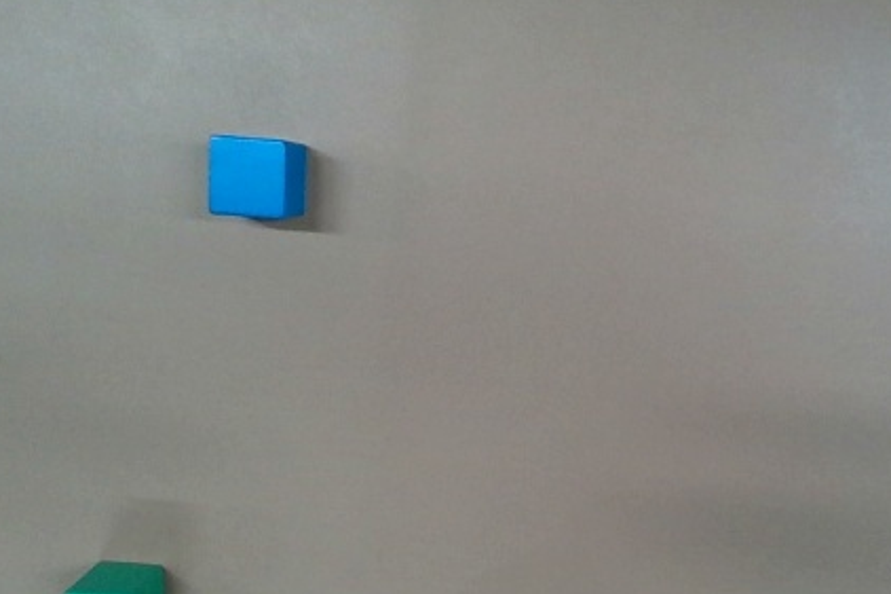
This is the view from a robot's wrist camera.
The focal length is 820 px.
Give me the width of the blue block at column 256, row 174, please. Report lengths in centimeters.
6 centimeters
